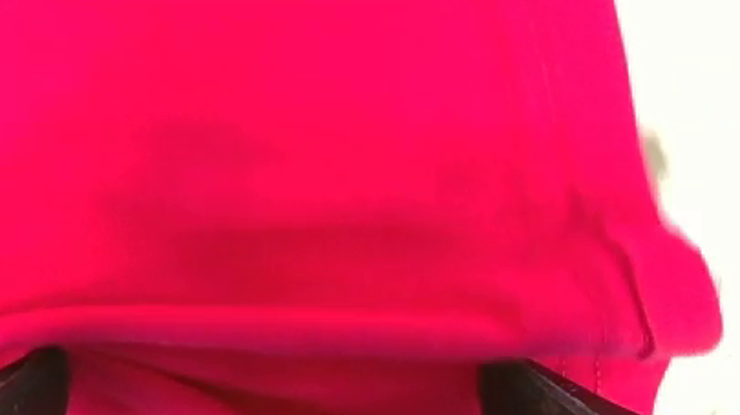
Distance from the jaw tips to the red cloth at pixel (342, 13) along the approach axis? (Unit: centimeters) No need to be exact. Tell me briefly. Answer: 8 cm.
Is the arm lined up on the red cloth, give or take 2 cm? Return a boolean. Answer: false
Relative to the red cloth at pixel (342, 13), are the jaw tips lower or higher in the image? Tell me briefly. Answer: In the image, the jaw tips appear lower than the red cloth at pixel (342, 13).
